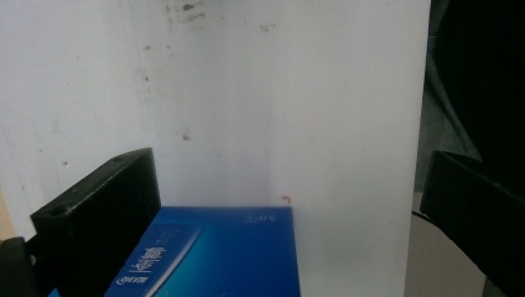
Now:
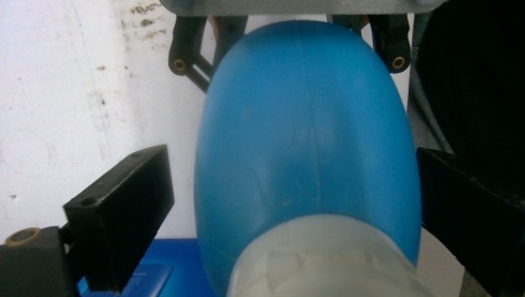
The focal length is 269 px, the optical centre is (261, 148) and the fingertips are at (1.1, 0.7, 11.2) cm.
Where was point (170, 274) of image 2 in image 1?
[200, 233]
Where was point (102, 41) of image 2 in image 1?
[148, 24]
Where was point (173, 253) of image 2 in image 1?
[202, 217]
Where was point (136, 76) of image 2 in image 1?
[177, 55]
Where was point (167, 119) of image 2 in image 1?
[202, 95]
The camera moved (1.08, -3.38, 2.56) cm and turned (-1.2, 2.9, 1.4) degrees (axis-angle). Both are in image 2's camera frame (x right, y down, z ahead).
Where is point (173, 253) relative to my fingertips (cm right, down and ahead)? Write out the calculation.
In image 1: (202, 217)
Lens distortion: small
Corrected for the turn = (202, 217) rotated by (1.2, -2.9, -1.4) degrees = (190, 213)
Disparity in y = 213 - 253 = -40 px
Pixels from centre = 213 - 148 = 65 px
Depth = (focal length × move down - pixels from centre × move ahead) / disparity = (269 × (-3.38) - 65 × 2.56) / (-40) = (-909.22 - 166.4) / (-40) = -1075.62 / (-40) = 26.9 cm
Right of the camera = (x - centre x) × depth / focal length = (173 - 261) × 26.9 / 269 = -8.8 cm
Down from the camera = (y - centre y) × depth / focal length = (253 - 148) × 26.9 / 269 = 10.5 cm
From the fingertips = (right, down, depth) - fingertips = (-8.8, 10.5, 26.9) - (1.1, 0.7, 11.2) = (-9.9, 9.8, 15.7) cm
If I closed now, would that point be between the fingertips? no
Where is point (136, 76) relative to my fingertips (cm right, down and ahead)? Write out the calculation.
In image 1: (177, 55)
Lens distortion: small
Corrected for the turn = (177, 55) rotated by (1.2, -2.9, -1.4) degrees = (159, 49)
Disparity in y = 49 - 76 = -27 px
Pixels from centre = 49 - 148 = -99 px
Depth = (focal length × move down - pixels from centre × move ahead) / disparity = (269 × (-3.38) - (-99) × 2.56) / (-27) = (-909.22 - (-253.44)) / (-27) = -655.78 / (-27) = 24.3 cm
Right of the camera = (x - centre x) × depth / focal length = (136 - 261) × 24.3 / 269 = -11.3 cm
Down from the camera = (y - centre y) × depth / focal length = (76 - 148) × 24.3 / 269 = -6.5 cm
From the fingertips = (right, down, depth) - fingertips = (-11.3, -6.5, 24.3) - (1.1, 0.7, 11.2) = (-12.4, -7.2, 13.1) cm
If I closed now, would that point be between the fingertips? no
